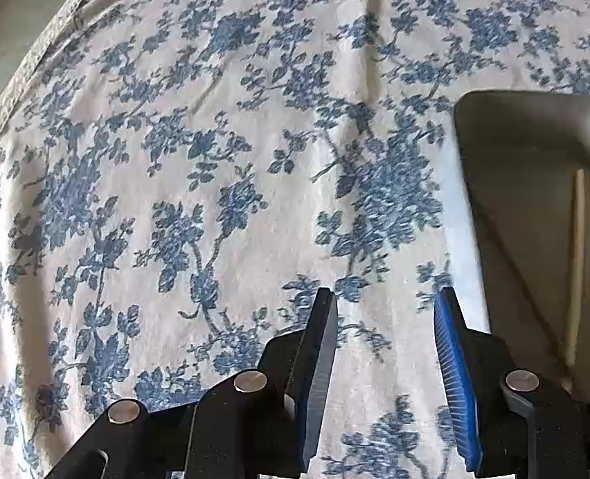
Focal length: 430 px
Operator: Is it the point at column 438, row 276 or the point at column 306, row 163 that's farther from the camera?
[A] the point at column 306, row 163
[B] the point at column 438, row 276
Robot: A
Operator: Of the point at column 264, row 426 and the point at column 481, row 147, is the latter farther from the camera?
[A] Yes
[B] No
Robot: A
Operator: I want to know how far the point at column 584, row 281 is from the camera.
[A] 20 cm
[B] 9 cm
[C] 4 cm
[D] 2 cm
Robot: A
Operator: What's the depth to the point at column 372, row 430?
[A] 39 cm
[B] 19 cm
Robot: B
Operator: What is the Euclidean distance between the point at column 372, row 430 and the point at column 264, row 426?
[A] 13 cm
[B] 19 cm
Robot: A
